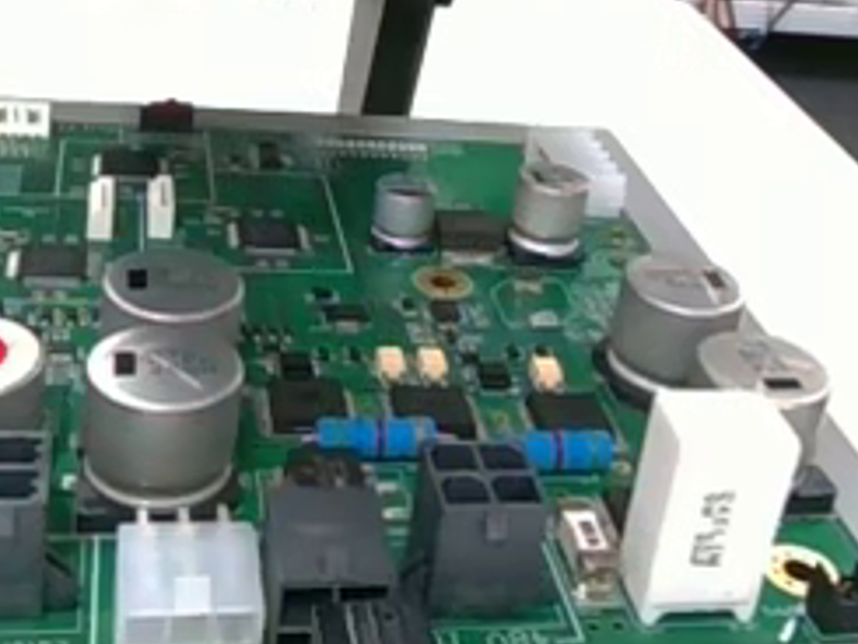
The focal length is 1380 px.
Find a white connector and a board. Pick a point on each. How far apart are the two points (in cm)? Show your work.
White connector: pixel (183, 603), depth ~ 13.7 cm
Board: pixel (516, 271), depth ~ 23.1 cm
Difference in the image plane ~ 4.5 cm
Depth difference = 23.1 - 13.7 = 9.4 cm
Total distance = sqrt(difference in the image plane**2 + depth difference**2) = sqrt(4.5**2 + 9.4**2) = 10.4 cm
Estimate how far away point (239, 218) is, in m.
0.23
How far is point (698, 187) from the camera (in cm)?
65.8
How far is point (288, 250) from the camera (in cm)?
22.7
